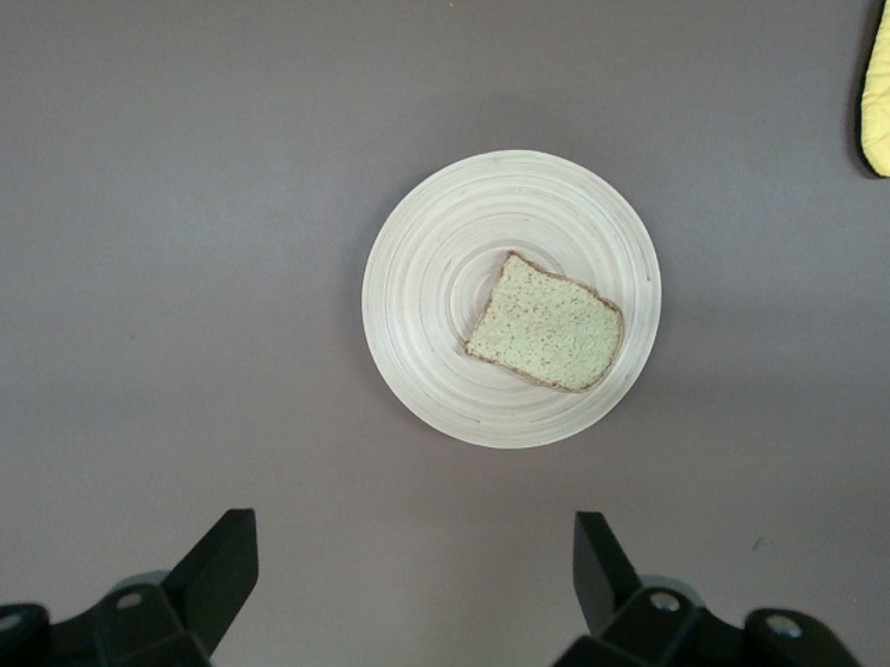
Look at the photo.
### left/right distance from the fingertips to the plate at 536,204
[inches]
4in right

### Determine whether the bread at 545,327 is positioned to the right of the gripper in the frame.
yes

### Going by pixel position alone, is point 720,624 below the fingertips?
yes

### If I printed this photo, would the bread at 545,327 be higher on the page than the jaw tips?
yes

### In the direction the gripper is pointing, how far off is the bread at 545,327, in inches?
about 16in

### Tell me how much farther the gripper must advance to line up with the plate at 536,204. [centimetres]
about 40cm

